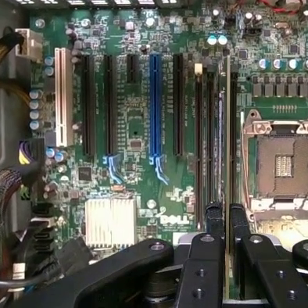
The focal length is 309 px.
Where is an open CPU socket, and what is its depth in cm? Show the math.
Pixel: (284, 165)
Edge pixels: (284, 121), (284, 210)
Apparent size = 210 - 121 = 89 px
Real size ≈ 8.0 cm
Distance from the camera = focal length · real size / apparent size = 309 · 8.0 / 89 = 27.8 cm
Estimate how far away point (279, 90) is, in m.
0.27
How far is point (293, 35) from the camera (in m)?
0.28
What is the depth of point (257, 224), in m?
0.28
